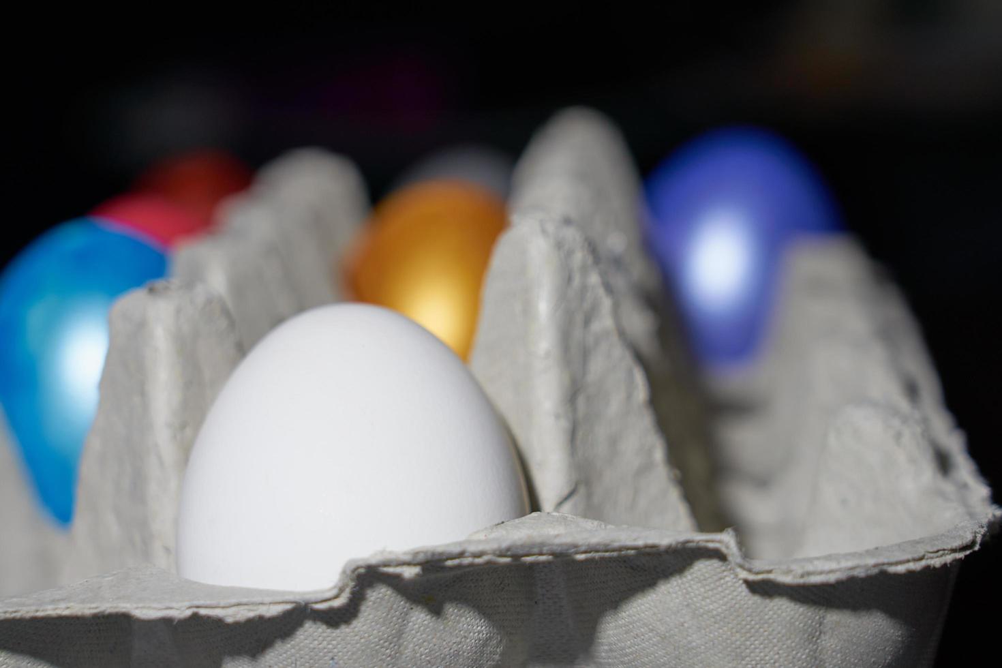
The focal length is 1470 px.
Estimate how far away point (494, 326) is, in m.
0.232
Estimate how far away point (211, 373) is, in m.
0.229
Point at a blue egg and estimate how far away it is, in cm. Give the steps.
Position in the image: (733, 234)
Endpoints: (709, 369), (750, 129)
Span in pixels = √((750 - 709)² + (369 - 129)²) = 243 px
Actual span ≈ 5.8 cm
Depth = focal length · actual span / span in pixels = 1470 · 5.8 / 243 = 35.1 cm
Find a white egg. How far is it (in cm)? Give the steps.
Position in the image: (340, 454)
Endpoints: (180, 514), (487, 399)
Span in pixels = √((487 - 180)² + (514 - 399)²) = 328 px
Actual span ≈ 4.6 cm
Depth = focal length · actual span / span in pixels = 1470 · 4.6 / 328 = 20.6 cm
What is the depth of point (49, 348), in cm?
27.1
